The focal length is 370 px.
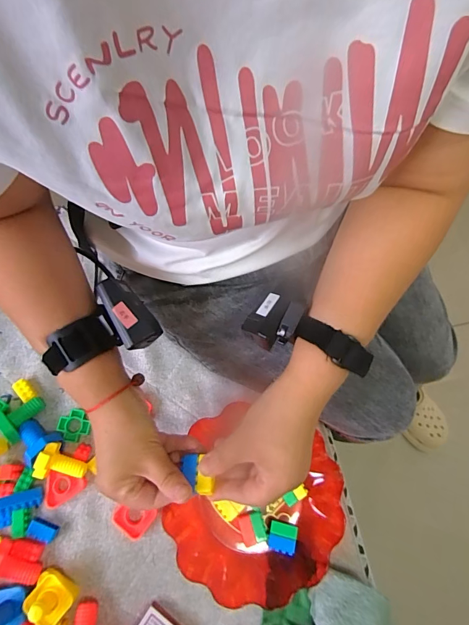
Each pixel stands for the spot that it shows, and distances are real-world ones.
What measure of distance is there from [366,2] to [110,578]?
1.848 feet

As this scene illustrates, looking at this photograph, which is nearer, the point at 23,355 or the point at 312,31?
the point at 312,31

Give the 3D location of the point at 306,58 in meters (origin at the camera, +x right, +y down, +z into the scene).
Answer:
(0.034, -0.121, 0.170)

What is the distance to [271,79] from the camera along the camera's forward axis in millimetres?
175

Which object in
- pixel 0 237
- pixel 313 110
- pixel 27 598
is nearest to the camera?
pixel 313 110

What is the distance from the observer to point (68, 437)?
0.471m

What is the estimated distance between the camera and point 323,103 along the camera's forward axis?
18.4cm

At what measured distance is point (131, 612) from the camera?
43.0cm

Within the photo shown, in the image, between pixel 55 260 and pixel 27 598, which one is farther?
pixel 27 598

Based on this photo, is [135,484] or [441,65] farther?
[135,484]

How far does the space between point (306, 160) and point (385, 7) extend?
7.3 centimetres

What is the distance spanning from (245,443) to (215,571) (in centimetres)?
22.4

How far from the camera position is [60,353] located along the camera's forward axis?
0.315m

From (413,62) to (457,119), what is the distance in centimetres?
7.2

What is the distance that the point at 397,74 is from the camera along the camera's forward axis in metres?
0.170

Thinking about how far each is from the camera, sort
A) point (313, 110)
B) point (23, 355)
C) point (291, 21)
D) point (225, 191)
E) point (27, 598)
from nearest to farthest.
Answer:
point (291, 21) → point (313, 110) → point (225, 191) → point (27, 598) → point (23, 355)

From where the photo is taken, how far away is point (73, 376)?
0.318 metres

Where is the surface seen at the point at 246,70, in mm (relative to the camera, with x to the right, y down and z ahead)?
(6, -116, 172)

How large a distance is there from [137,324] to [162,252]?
0.077m

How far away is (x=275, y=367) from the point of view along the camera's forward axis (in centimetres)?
42.9

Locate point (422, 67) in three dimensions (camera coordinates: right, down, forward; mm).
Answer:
(87, -113, 166)

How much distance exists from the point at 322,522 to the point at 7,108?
505mm

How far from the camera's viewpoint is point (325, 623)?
1.332 feet
